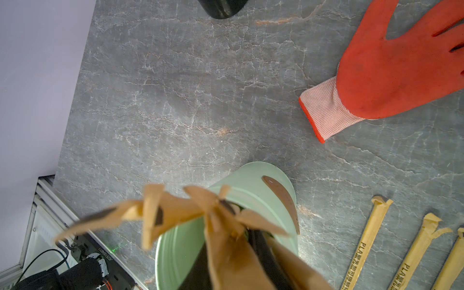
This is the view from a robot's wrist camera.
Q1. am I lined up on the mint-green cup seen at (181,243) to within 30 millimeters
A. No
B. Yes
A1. A

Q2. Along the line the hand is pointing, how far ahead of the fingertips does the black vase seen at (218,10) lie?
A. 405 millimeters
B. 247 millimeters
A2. B

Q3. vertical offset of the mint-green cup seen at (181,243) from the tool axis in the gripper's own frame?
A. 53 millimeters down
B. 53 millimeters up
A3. A

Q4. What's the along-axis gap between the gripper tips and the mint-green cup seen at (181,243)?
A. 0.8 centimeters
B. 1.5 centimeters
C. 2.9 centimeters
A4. C

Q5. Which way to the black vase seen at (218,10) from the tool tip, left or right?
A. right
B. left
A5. B

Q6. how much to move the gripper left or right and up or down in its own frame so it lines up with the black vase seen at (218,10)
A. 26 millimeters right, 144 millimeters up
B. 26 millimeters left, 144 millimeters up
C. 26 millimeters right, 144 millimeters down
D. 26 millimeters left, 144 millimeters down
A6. B

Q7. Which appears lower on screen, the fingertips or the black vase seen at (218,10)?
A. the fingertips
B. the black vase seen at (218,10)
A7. A

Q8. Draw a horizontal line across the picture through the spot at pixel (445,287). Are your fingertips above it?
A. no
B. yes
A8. B

